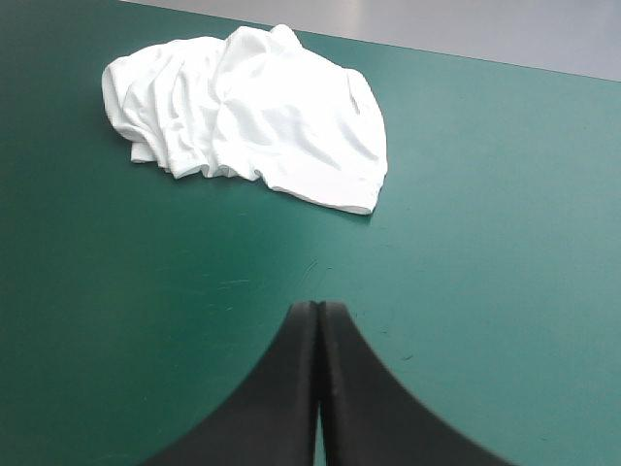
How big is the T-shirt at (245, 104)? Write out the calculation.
Real size ≈ 31.3 cm
Opposite edges: (101, 76), (385, 133)
Size in pixels = √((385 - 101)² + (133 - 76)²) = 290 px
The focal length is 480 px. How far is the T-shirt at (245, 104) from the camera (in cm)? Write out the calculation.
Depth = focal length × real size / size in pixels = 480 × 31.3 / 290 = 51.8 cm
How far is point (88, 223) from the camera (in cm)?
40.2
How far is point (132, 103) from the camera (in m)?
0.497
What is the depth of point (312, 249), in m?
0.393
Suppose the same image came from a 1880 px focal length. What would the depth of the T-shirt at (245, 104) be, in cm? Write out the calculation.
Depth = focal length × real size / size in pixels = 1880 × 31.3 / 290 = 202.9 cm
